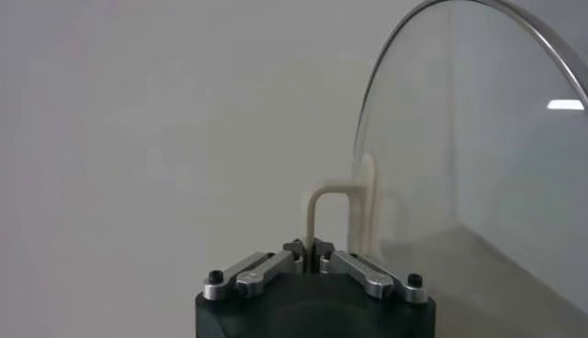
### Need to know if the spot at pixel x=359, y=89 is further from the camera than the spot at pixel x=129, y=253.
No

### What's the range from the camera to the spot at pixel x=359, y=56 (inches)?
21.9

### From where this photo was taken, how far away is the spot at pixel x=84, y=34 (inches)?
22.6

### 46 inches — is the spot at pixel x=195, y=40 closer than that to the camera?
Yes

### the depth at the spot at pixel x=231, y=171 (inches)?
24.6

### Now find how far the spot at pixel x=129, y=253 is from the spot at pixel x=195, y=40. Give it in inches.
19.2

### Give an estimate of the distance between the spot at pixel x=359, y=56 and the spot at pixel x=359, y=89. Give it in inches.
2.3

